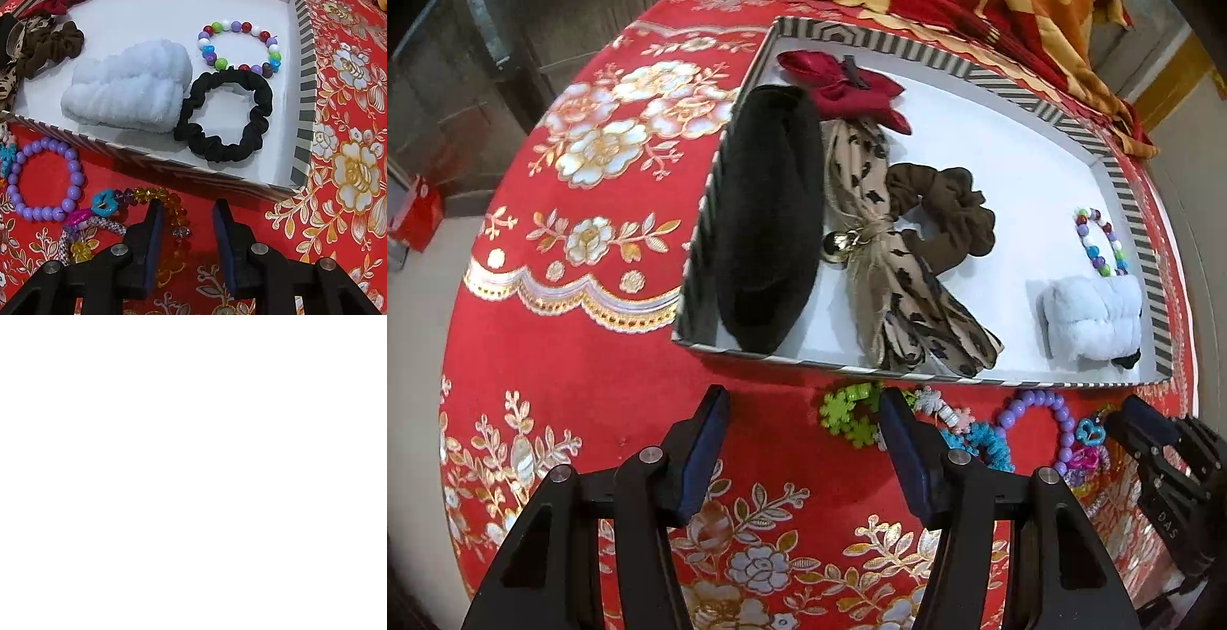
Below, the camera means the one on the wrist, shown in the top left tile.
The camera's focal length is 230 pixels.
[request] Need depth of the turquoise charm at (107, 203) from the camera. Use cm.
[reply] 12.4cm
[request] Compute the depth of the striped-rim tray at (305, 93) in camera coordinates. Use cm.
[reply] 12.5cm
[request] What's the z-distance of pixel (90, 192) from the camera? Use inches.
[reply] 5.3in
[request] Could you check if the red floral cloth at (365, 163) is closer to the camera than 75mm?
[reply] no
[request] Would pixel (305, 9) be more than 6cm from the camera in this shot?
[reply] yes
